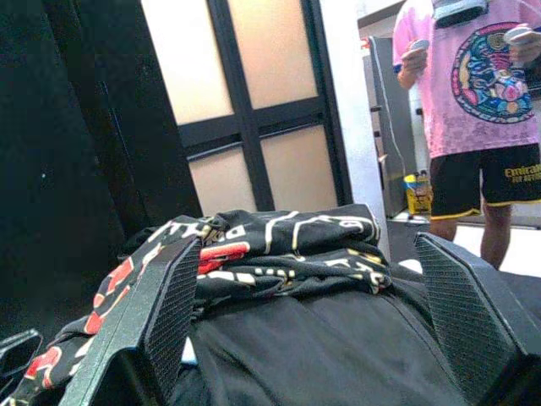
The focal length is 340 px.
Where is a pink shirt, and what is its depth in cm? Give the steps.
Position in the image: (478, 109)
Edges: (467, 23), (467, 151)
Apparent size = 151 - 23 = 128 px
Real size ≈ 40.4 cm
Depth = focal length × real size / apparent size = 340 × 40.4 / 128 = 107.3 cm
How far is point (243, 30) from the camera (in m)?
0.920
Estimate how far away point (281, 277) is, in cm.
27.1
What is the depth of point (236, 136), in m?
0.921
